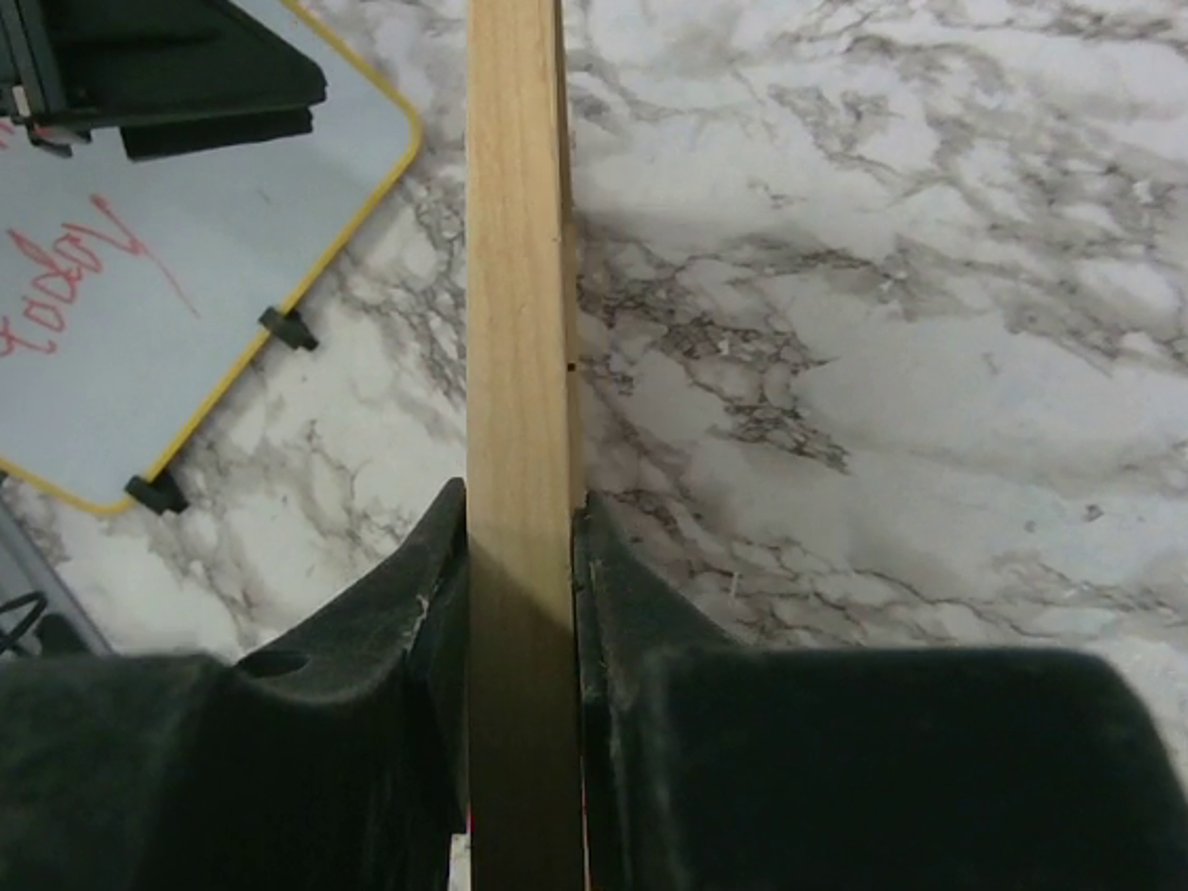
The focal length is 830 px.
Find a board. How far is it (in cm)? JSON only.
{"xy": [528, 851], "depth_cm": 10.3}
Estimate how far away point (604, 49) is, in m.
0.520
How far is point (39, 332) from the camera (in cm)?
50.8
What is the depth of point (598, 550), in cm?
10.9
